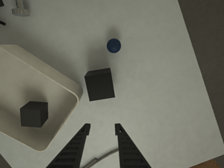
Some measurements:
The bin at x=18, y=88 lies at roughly 29.2 centimeters from the camera.
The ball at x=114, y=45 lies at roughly 25.1 centimeters from the camera.
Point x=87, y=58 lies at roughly 28.4 centimeters from the camera.
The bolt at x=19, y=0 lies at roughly 22.9 centimeters from the camera.
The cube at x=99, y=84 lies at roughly 25.0 centimeters from the camera.
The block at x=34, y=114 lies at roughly 26.8 centimeters from the camera.
